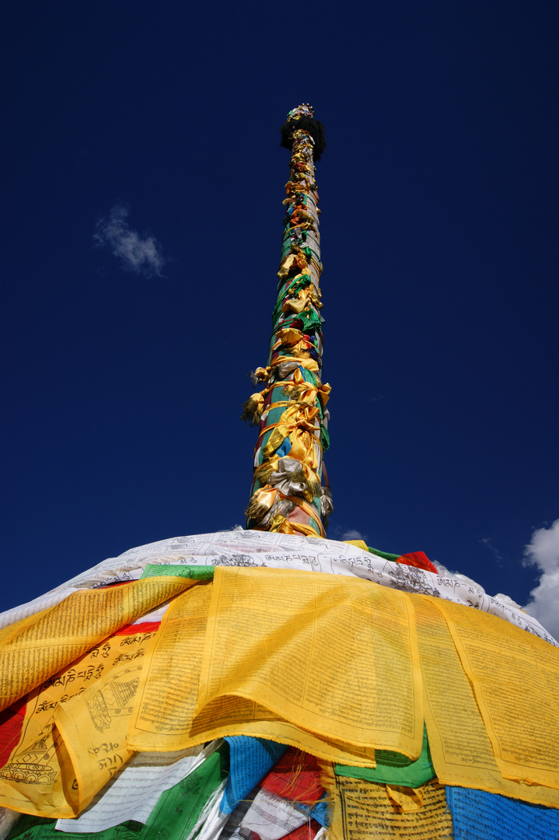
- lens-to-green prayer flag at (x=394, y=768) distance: 893 mm
